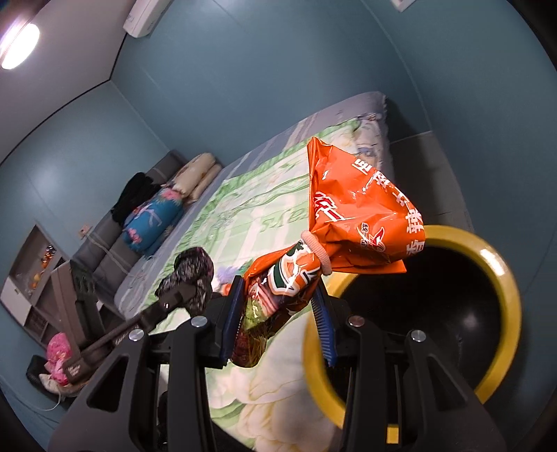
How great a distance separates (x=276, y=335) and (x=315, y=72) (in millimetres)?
1653

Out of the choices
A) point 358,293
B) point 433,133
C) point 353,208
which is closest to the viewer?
point 353,208

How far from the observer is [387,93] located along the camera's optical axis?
46.56 inches

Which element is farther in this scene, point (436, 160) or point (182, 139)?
point (182, 139)

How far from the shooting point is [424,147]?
1156 mm

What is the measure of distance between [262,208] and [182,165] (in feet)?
7.281

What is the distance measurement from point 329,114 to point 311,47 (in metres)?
0.571

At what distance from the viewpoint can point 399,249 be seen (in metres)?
0.085

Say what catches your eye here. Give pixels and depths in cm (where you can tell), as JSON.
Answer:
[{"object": "black bag", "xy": [191, 278], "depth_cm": 20.8}, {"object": "orange snack bag", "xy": [359, 216], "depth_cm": 9.5}, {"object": "bin", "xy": [501, 278]}]

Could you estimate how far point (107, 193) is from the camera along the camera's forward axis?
1.841m

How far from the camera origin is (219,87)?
1.618 meters

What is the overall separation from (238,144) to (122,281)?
1863 millimetres

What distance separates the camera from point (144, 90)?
1836 millimetres

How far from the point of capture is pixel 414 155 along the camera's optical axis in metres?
1.184

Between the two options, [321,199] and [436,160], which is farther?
[436,160]

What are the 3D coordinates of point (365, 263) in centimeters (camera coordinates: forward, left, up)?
(9.8, -4.3, -1.8)

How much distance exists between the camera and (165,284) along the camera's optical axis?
0.208 m

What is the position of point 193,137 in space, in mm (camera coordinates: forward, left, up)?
(2209, 989, 1029)
